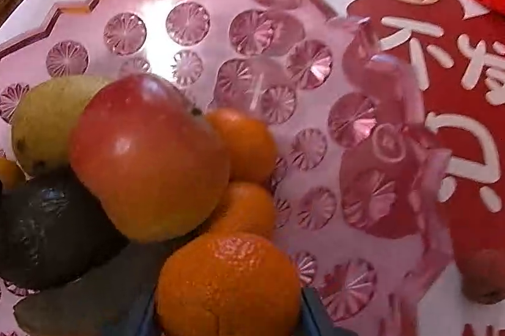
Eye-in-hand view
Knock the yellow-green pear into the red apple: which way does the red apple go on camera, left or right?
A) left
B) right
B) right

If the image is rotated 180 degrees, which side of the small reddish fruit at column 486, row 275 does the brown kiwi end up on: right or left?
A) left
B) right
B) right

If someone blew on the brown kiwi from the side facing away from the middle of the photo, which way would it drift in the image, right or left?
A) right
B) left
A) right

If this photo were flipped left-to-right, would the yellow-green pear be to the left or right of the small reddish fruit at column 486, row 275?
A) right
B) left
A) right

